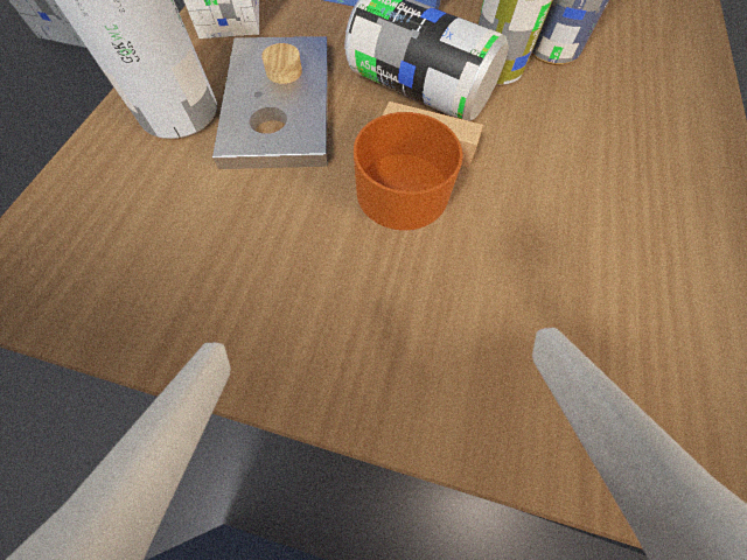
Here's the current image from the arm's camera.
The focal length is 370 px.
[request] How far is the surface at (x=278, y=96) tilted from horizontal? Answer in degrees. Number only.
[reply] 0
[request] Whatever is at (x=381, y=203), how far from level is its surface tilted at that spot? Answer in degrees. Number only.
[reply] 89
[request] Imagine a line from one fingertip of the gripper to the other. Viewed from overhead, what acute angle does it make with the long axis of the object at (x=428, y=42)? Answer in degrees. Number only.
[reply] 36
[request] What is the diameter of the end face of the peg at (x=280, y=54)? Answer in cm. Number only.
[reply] 3
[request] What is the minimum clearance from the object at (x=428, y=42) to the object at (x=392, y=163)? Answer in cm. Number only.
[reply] 4
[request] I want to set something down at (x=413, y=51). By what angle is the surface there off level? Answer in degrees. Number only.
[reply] 55
